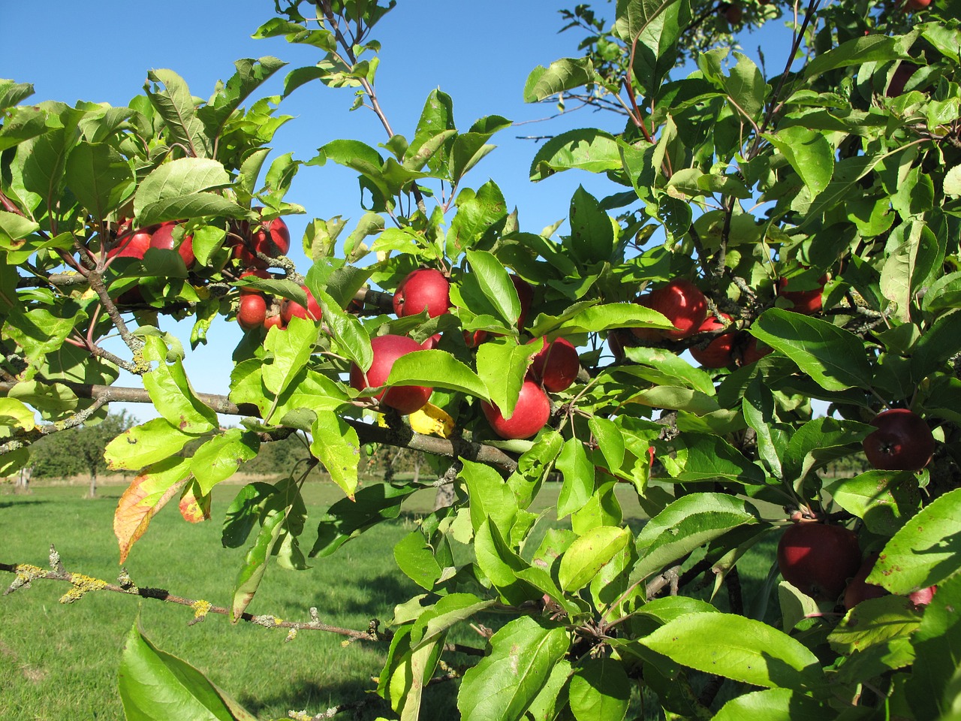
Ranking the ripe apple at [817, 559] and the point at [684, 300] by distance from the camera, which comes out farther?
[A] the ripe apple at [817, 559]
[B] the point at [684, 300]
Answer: B
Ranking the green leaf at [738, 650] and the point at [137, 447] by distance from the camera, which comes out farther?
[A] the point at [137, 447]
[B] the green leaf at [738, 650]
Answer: A
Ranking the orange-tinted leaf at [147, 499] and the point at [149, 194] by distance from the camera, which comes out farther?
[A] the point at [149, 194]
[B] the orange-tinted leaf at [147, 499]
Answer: A
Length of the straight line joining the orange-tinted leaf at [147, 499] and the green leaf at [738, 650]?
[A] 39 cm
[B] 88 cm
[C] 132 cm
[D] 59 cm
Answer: A
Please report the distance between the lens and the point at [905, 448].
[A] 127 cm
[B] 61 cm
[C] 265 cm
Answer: B
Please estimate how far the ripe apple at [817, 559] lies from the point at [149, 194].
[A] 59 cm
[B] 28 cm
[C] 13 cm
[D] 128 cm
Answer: A
